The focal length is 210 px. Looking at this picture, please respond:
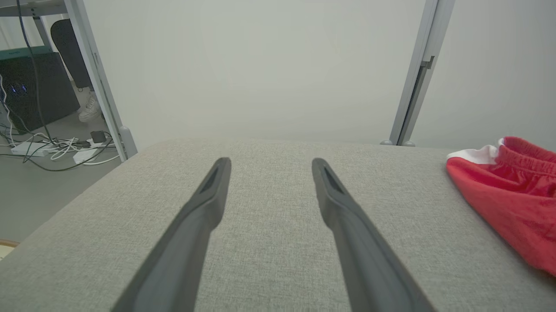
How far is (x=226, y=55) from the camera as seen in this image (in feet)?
2.072

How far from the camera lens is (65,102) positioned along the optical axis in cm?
128.2

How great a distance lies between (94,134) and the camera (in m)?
1.173

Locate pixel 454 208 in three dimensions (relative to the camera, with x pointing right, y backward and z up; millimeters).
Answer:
(215, -250, -68)

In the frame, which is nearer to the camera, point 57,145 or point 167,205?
point 167,205

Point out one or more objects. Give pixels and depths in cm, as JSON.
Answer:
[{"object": "garment", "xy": [512, 199], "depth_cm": 20.1}]

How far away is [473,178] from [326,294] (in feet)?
0.861

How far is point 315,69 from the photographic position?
61.8cm

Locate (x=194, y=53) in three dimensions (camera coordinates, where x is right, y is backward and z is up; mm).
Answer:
(-253, -642, 303)

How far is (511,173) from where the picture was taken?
240 millimetres

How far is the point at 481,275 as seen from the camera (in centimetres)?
18.0

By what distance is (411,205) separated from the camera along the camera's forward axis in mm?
254

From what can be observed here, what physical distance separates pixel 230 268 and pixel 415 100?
68.6cm

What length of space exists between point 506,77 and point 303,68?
0.566m

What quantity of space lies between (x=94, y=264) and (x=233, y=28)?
24.01 inches

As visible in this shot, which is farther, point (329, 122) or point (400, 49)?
point (329, 122)

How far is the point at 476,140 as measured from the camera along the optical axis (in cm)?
65.0

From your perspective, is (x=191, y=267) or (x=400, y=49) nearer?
(x=191, y=267)
